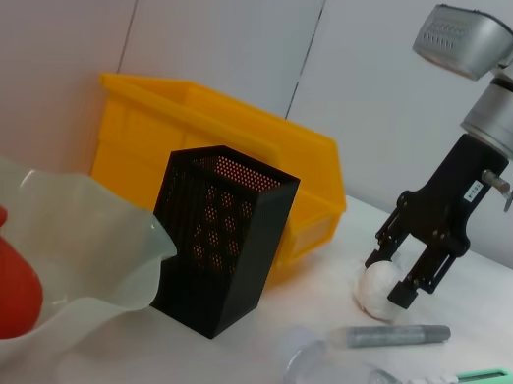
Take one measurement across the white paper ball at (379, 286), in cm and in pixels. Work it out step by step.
Real size: about 4.8 cm
Edge pixels: (379, 261), (379, 318)
Size in pixels = 318 - 261 = 57 px
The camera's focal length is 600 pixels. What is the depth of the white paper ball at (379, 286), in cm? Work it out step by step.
Distance = focal length * real size / size in pixels = 600 * 4.8 / 57 = 50.5 cm
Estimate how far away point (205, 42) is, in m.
0.675
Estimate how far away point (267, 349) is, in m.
0.417
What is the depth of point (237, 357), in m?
0.394
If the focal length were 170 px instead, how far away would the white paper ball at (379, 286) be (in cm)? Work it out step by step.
Distance = focal length * real size / size in pixels = 170 * 4.8 / 57 = 14.3 cm
